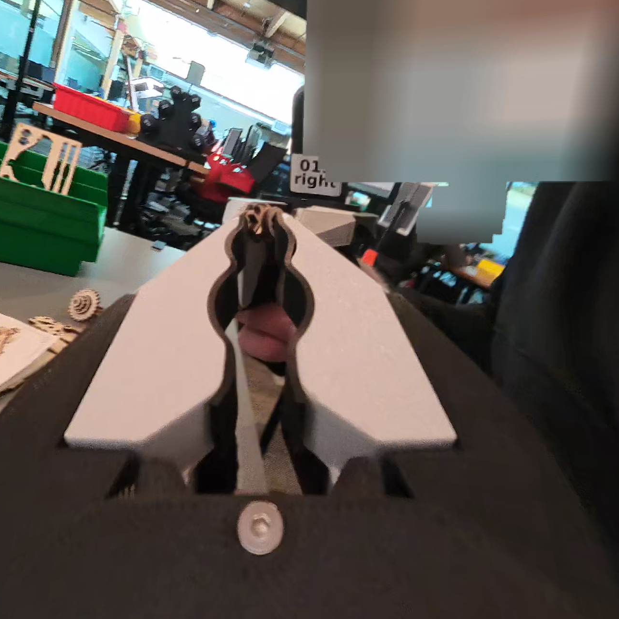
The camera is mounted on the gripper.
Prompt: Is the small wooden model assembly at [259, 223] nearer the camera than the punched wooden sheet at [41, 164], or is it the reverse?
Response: The small wooden model assembly

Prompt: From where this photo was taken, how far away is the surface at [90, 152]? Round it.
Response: 358 centimeters

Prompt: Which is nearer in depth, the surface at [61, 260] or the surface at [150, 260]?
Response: The surface at [61, 260]

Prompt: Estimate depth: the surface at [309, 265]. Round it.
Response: 10 centimeters

